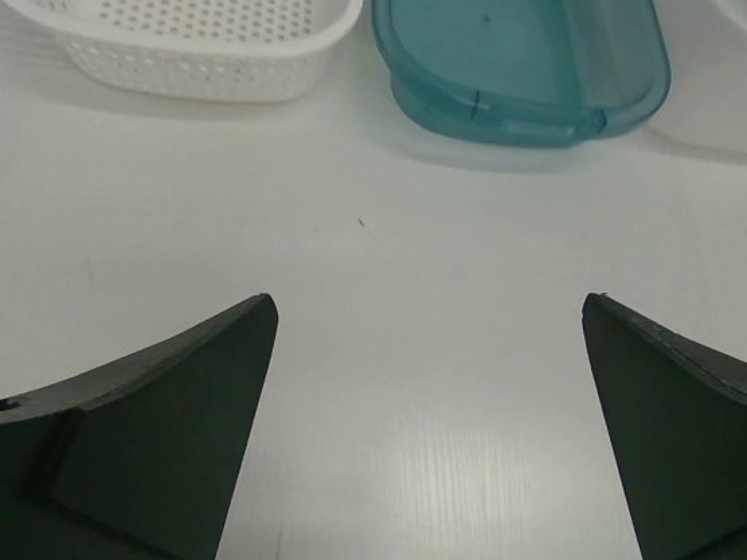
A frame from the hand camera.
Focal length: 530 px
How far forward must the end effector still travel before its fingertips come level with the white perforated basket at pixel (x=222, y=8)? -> 0.377 m
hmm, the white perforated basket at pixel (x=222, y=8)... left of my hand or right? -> Left
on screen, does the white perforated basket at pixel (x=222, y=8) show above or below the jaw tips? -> Above
